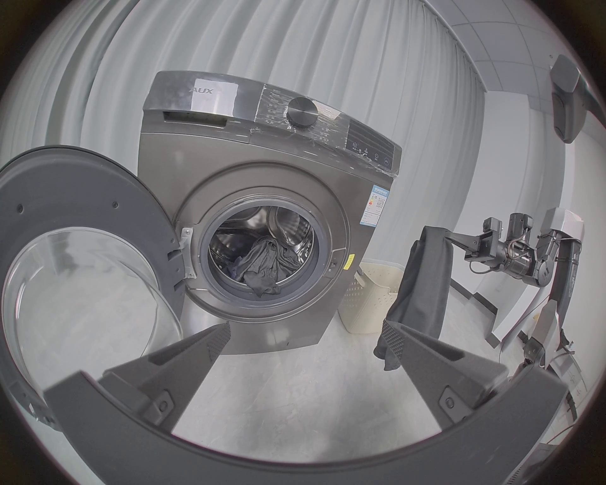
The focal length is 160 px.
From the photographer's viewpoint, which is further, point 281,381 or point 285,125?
point 281,381

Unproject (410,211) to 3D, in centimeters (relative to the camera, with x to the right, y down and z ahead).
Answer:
(91.3, -26.0, 121.2)

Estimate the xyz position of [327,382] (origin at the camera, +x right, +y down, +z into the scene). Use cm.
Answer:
(10.1, 57.3, 53.0)

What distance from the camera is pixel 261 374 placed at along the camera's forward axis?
20.05 inches

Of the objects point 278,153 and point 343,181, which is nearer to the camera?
point 278,153

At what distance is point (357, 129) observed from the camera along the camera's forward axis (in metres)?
0.31

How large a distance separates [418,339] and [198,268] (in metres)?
0.42

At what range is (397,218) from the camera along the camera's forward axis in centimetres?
120.6

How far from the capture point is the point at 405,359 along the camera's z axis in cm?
6.7

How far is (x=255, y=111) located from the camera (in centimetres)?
23.5

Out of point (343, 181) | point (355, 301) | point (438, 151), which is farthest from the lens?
point (438, 151)

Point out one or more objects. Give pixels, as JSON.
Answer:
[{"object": "open door", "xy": [75, 265]}]

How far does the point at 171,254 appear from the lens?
0.26 m

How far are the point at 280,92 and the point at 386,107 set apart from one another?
0.97 m

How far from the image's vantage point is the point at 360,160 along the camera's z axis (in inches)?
13.25

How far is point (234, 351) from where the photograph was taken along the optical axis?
52.6 cm

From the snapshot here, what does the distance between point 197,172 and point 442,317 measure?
22.38 inches

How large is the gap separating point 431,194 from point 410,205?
1.014 feet
